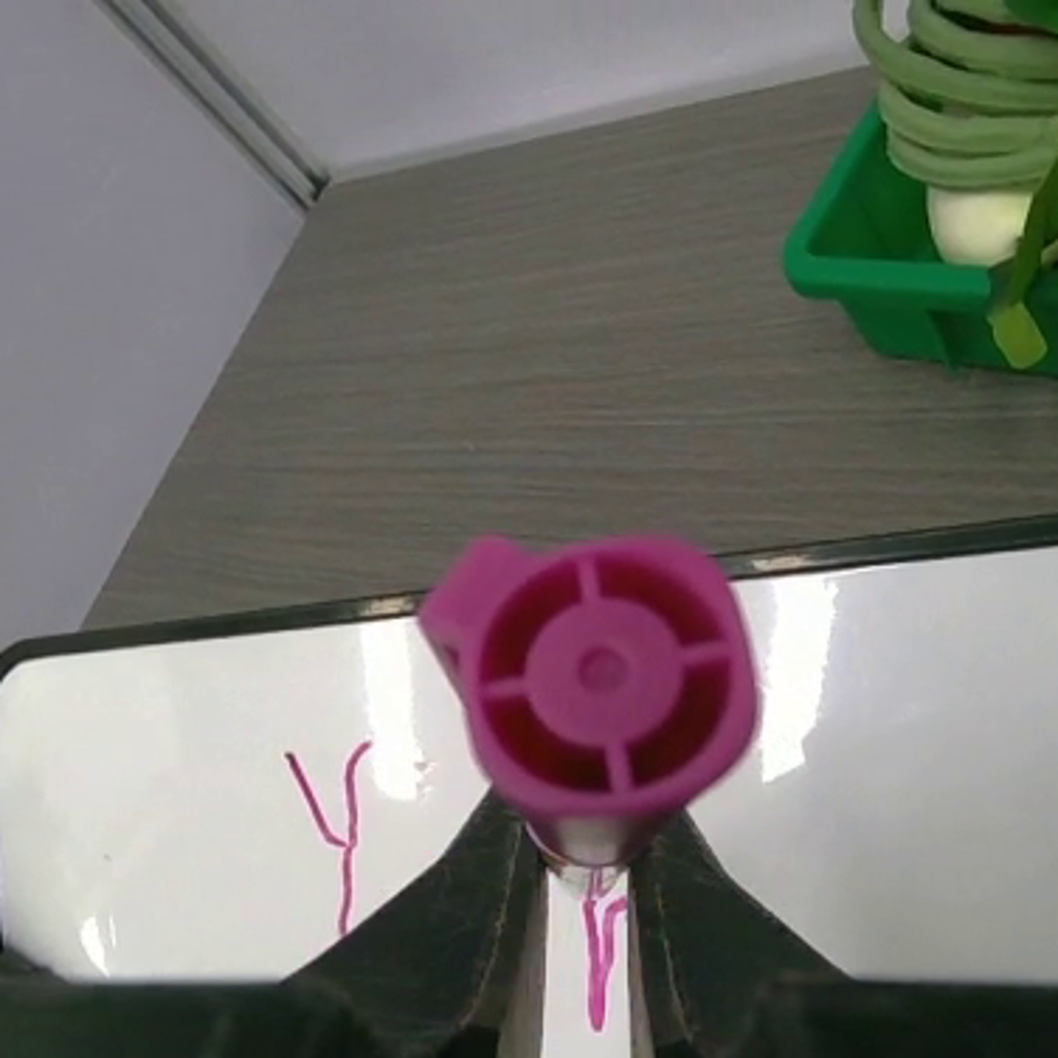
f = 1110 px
**Question:** Suppose this photo were printed on window glass so it reads correctly from indoors. Seen from outdoors, is the writing at (344, 842) to the right or left of the magenta plastic marker at (595, 659)?
**Answer:** Right

**Question:** To focus on the magenta plastic marker at (595, 659) instead of the writing at (344, 842), should a photographer set the lens nearer or farther?
**Answer:** Nearer

**Question:** If a scanner moves across this frame right to left, which of the magenta plastic marker at (595, 659) or the writing at (344, 842) gets scanned earlier?
**Answer:** The magenta plastic marker

**Question:** With two side-by-side cameras at this spot, which would have the bigger pixel offset between views: the magenta plastic marker at (595, 659) or the writing at (344, 842)?
**Answer:** The magenta plastic marker

